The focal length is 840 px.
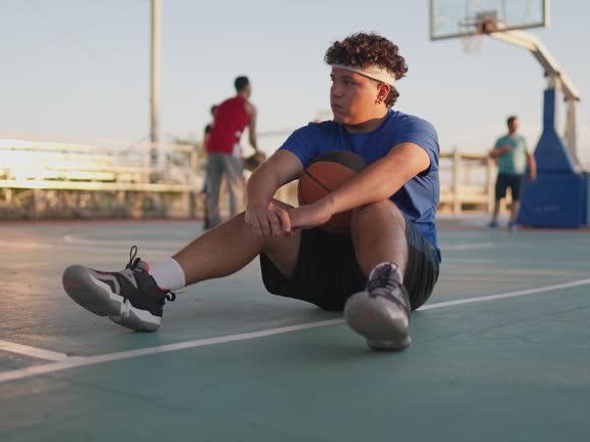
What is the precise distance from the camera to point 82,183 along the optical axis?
18.4 metres

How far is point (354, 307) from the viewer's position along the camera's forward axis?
215cm

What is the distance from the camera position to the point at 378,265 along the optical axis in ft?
7.75

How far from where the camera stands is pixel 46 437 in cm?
146

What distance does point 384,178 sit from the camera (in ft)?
8.45

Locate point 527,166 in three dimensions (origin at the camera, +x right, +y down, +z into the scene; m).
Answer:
(3.63, -0.86, 13.21)

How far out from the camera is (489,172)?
32259 millimetres

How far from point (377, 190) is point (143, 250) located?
506cm

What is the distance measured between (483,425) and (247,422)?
0.44 m

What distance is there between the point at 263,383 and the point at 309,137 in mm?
1229

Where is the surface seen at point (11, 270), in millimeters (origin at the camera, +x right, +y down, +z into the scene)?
(-1662, 291, 4951)

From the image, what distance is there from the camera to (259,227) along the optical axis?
8.32 feet

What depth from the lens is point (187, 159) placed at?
2229cm

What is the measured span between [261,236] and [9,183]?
15.3m

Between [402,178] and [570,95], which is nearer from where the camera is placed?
[402,178]

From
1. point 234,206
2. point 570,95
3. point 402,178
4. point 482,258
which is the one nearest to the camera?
point 402,178

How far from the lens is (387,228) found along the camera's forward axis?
252cm

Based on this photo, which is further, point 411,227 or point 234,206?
point 234,206

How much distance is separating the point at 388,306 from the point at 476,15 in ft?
50.7

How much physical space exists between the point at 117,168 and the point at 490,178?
16.3 metres

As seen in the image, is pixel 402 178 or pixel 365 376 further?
pixel 402 178

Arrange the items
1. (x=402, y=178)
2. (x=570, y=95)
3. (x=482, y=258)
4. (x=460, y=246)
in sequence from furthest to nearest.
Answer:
(x=570, y=95), (x=460, y=246), (x=482, y=258), (x=402, y=178)

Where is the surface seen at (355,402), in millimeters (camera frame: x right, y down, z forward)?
(125, 371, 1725)
